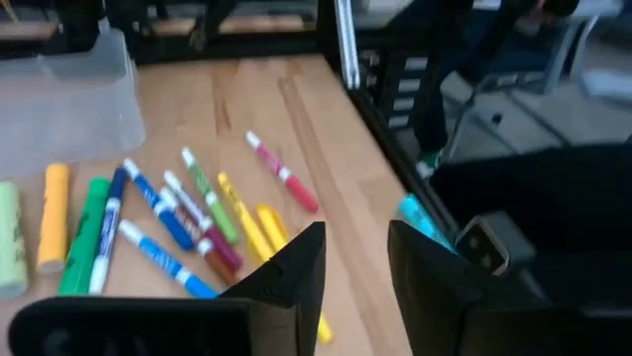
**Distance between the spot at pixel 390,78 and the spot at pixel 284,106 please
Answer in centimetres.**
Close to 25.6 centimetres.

**For this photo, is the spot at pixel 375,122 or the spot at pixel 518,136 closer to the camera?**
The spot at pixel 375,122 is closer.

**From where this photo was taken, how far away is the spot at pixel 572,205 (centimetres)?**
I'd estimate 40.7 centimetres.

**Say how far the spot at pixel 507,235 is from the spot at pixel 375,122. Answer in centimetres.**
Around 22.9 centimetres, point to point.

**What's the straight distance from the spot at pixel 572,205 over to the spot at pixel 518,136 (centimetres)?**
Approximately 139.7 centimetres.

